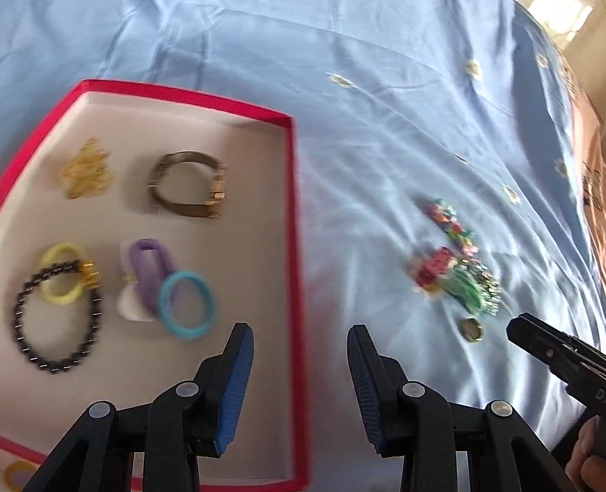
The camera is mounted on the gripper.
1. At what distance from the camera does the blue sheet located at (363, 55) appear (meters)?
Roughly 0.421 metres
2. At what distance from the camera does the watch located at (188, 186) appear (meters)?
Roughly 0.211 metres
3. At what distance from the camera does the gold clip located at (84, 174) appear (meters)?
Roughly 0.161 metres
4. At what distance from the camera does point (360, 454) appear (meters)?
Roughly 0.139 metres
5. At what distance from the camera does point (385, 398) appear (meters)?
Roughly 0.074 metres
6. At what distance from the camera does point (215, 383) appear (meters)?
Roughly 0.079 metres
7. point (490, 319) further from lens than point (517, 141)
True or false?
False
